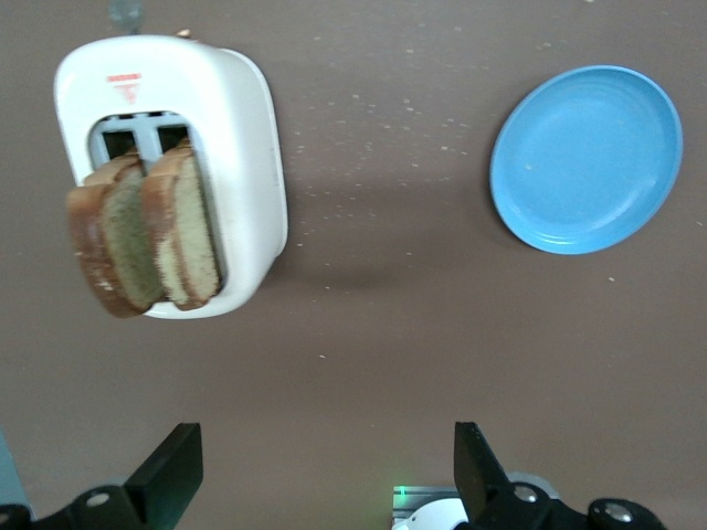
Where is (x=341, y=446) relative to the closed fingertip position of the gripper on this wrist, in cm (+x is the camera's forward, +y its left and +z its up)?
(46.8, 1.3, -20.0)

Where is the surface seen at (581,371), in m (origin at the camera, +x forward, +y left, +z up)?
(0.580, -0.306, -0.139)

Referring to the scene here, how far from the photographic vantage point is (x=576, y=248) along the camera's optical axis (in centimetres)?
48.8

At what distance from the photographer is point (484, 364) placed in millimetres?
577

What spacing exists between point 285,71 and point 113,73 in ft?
0.619

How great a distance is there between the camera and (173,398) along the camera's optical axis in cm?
59.9

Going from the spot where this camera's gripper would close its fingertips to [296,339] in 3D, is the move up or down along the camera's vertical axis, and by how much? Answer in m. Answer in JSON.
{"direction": "down", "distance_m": 0.029}

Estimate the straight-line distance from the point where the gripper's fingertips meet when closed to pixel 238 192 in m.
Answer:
0.223

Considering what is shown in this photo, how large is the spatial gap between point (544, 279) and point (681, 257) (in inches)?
6.55

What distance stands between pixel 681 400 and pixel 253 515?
0.666m

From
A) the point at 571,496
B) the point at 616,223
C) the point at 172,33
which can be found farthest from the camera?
the point at 571,496

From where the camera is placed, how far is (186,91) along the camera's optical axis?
0.984ft

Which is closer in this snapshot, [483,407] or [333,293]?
[333,293]

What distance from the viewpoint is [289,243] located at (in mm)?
513

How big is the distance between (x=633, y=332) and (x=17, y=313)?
80.3cm

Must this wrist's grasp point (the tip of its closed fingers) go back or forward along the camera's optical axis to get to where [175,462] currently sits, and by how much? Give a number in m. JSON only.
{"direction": "back", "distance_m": 0.038}

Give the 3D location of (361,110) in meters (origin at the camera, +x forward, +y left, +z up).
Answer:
(0.456, -0.005, 0.170)

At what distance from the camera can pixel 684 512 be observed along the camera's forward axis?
2.226 ft

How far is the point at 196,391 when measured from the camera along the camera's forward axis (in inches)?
23.43

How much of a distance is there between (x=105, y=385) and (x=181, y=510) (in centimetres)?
55.5

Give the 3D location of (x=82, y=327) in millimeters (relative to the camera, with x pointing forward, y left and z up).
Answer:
(556, 361, -76)

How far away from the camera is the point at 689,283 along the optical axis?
53.0cm

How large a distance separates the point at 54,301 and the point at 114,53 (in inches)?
15.08

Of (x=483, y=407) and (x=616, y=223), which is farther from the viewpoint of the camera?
(x=483, y=407)

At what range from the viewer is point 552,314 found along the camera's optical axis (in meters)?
0.547

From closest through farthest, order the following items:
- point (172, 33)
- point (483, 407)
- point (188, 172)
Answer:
1. point (188, 172)
2. point (172, 33)
3. point (483, 407)

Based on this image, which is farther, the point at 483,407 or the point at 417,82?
the point at 483,407
